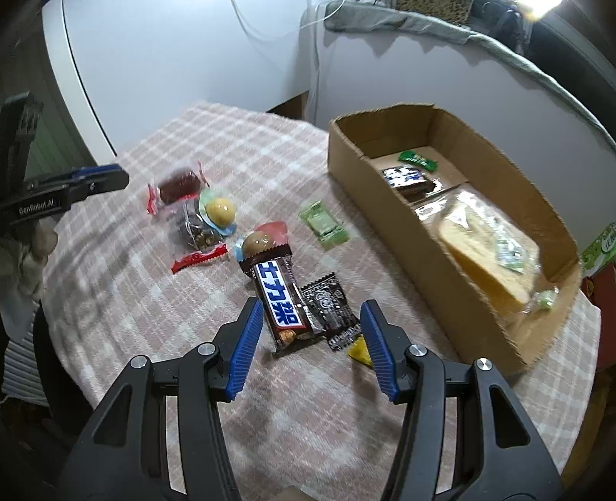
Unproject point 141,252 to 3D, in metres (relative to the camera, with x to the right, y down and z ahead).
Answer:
(-0.169, 0.009, 0.195)

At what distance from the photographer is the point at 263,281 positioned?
0.162 metres

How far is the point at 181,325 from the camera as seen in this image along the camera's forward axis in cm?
15.9

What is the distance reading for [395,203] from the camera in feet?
0.497

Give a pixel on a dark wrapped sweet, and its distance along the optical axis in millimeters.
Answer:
(333, 308), 159 millimeters

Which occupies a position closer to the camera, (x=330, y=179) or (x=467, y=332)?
(x=467, y=332)

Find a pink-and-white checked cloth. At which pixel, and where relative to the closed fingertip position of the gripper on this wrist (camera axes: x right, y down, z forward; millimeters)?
(127,308), offset (-165, 22, 33)

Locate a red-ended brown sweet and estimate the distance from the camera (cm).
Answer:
[177,189], 21.5 cm

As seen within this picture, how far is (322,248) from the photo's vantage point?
0.651ft

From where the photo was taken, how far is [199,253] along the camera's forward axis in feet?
0.614

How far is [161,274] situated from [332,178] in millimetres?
194

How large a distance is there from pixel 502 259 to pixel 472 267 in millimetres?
33

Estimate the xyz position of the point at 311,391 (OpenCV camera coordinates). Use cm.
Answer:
(0.1, 9.8, 13.6)

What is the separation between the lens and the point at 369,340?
3.89 inches

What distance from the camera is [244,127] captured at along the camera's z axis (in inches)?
12.17

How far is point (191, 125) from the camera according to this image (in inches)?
13.02

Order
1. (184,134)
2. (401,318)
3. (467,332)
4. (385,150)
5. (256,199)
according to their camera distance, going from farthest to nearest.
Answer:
(184,134) > (385,150) > (256,199) > (401,318) > (467,332)

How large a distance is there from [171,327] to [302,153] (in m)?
0.230

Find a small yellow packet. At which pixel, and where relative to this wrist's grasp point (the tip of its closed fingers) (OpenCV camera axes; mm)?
[360,351], offset (34, 37, 20)

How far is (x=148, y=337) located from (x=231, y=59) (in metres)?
0.559

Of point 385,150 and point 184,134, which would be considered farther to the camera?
point 184,134

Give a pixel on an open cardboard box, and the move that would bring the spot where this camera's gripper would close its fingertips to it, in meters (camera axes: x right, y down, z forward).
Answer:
(389,216), offset (0.058, -0.057, 0.039)

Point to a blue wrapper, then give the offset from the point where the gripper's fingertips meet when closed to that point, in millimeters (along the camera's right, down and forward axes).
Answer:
(220, 211), offset (-78, -64, 65)
